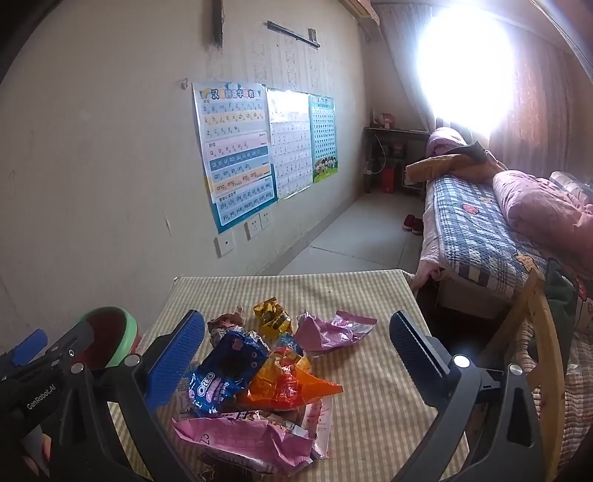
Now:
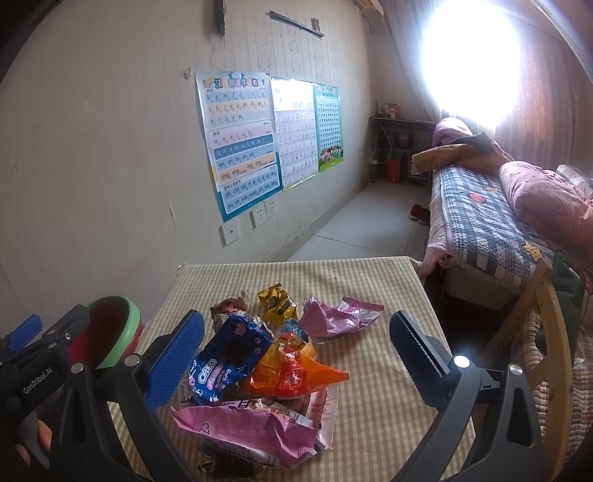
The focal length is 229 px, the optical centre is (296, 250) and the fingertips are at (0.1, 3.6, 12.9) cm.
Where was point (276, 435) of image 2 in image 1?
[273, 445]
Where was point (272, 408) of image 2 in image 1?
[270, 419]
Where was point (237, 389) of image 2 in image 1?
[234, 401]
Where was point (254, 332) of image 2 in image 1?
[251, 347]
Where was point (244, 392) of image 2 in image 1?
[242, 404]
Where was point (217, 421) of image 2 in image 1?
[216, 432]
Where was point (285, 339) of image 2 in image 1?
[280, 353]
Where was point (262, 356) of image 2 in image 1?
[259, 369]
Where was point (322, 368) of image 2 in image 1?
[317, 381]
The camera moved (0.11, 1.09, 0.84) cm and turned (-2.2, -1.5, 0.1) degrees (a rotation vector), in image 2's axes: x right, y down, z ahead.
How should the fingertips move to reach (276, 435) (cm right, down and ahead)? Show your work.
In image 1: (273, 445)
Lens distortion: too large to triangulate
Depth ≈ 14.7 cm
Right of the camera ≈ -1.7 cm
Down from the camera ≈ 15.8 cm
From the fingertips = (right, down, depth) − fingertips = (-1.7, 15.8, 14.7) − (0.1, 3.6, 12.9) = (-1.8, 12.2, 1.8) cm
If I closed now, would that point be between the fingertips? no
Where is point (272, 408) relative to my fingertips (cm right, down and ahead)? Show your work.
In image 1: (270, 419)
Lens distortion: too large to triangulate
Depth ≈ 19.0 cm
Right of the camera ≈ -2.4 cm
Down from the camera ≈ 15.9 cm
From the fingertips = (right, down, depth) − fingertips = (-2.4, 15.9, 19.0) − (0.1, 3.6, 12.9) = (-2.5, 12.3, 6.1) cm
If I closed now, would that point be between the fingertips? no
